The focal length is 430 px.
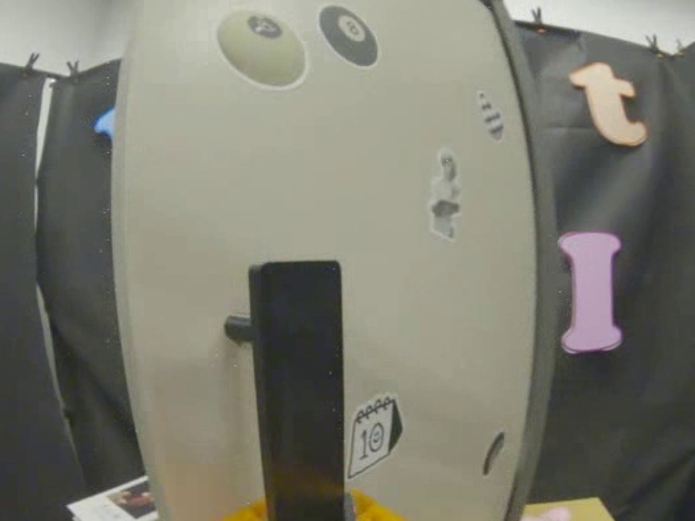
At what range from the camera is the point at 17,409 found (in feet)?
2.221

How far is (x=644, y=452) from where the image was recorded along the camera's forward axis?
68.9cm

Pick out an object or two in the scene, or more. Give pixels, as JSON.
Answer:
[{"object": "pale grey sticker-dotted cabinet door", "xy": [319, 221]}]

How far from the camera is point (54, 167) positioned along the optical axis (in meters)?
0.814

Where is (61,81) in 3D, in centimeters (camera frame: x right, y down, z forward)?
(-69.0, -57.9, 84.5)

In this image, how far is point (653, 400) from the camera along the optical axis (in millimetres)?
697

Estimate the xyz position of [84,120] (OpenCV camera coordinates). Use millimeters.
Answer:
(-576, -403, 818)

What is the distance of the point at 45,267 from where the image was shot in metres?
0.797

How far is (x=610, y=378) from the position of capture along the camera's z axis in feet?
2.360

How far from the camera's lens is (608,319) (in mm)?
731

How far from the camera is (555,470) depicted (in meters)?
0.719

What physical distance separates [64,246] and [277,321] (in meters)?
0.900

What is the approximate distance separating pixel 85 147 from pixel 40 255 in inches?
11.69

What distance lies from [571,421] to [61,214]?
3.847 feet

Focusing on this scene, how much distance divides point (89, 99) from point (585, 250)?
1.117 meters
